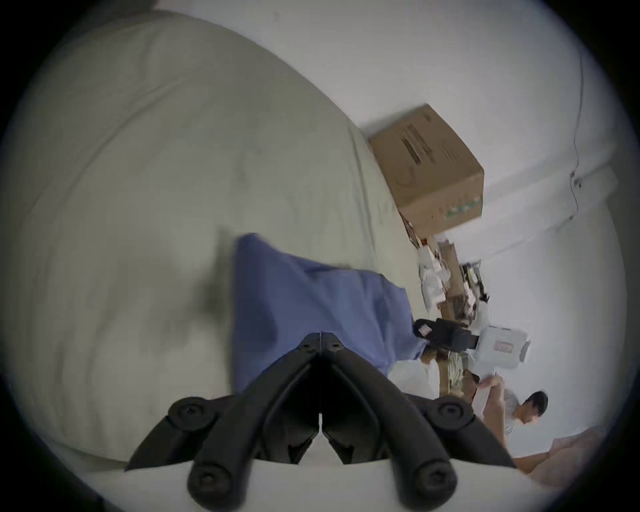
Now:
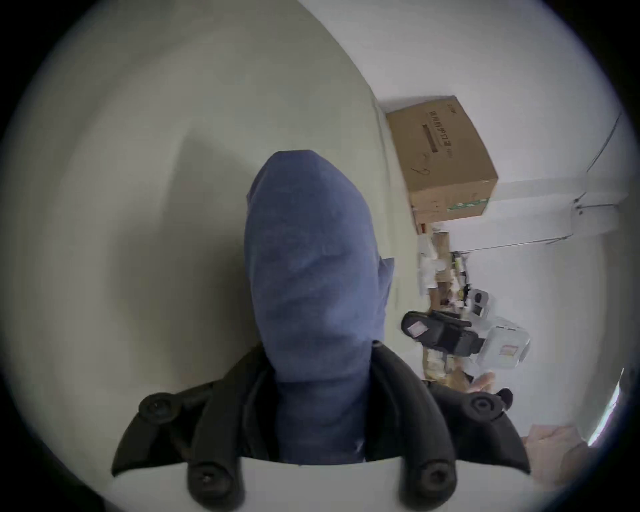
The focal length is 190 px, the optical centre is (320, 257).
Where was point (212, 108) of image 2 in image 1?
[174, 143]
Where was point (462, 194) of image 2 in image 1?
[453, 198]
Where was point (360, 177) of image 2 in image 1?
[323, 189]
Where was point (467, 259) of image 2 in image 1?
[479, 269]
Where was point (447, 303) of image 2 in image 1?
[464, 316]
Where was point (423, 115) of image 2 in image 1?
[401, 131]
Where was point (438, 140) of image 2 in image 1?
[419, 151]
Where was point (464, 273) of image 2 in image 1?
[478, 283]
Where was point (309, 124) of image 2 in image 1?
[261, 148]
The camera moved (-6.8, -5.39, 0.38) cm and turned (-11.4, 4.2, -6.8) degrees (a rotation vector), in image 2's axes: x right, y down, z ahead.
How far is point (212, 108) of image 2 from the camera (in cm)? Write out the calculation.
Same point in image 1: (174, 143)
Lens distortion: too large to triangulate
Estimated depth ≈ 9.6 cm
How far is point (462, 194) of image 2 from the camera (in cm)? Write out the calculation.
Same point in image 1: (453, 198)
Lens distortion: too large to triangulate
Estimated depth ≈ 77.4 cm
